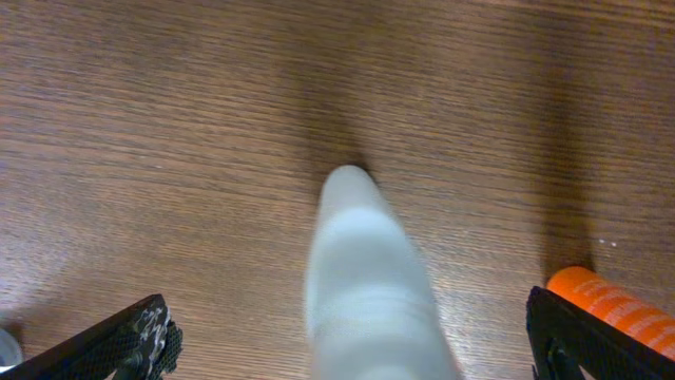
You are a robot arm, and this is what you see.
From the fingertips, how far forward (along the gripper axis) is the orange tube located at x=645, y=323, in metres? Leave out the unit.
0.027
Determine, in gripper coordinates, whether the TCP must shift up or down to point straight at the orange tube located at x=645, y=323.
down
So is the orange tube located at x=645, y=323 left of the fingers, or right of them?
right
